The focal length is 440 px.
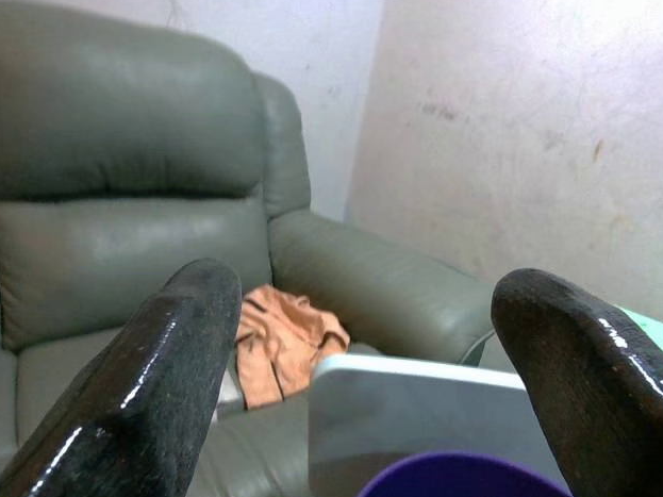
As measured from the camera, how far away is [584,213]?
94.6 cm

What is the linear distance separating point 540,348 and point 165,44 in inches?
37.95

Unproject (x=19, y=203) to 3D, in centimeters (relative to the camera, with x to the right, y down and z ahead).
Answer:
(-58.2, -8.4, 81.0)

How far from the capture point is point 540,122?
1007 millimetres

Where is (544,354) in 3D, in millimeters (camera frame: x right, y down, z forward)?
(40, 20, 81)

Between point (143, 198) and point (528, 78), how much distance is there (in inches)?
36.05

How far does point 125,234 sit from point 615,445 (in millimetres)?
881

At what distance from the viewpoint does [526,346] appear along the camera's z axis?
88 mm

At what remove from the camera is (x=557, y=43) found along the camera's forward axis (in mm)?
965

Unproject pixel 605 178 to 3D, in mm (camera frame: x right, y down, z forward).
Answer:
(589, -151, 911)

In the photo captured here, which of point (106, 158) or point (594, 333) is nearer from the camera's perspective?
point (594, 333)

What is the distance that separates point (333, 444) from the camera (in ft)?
1.556

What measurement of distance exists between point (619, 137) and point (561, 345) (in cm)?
101.8

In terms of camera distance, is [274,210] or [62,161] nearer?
[62,161]

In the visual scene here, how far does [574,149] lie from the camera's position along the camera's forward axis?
95.4cm

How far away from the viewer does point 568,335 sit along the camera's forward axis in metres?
0.073

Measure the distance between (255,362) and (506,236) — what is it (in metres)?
0.713

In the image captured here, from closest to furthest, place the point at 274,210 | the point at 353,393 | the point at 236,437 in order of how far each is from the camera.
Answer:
the point at 353,393 → the point at 236,437 → the point at 274,210

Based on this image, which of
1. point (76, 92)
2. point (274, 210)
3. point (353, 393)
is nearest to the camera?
point (353, 393)

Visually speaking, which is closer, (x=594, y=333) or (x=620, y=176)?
(x=594, y=333)

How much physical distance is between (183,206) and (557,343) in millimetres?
885

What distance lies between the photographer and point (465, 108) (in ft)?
3.789

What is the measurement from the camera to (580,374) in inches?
2.73
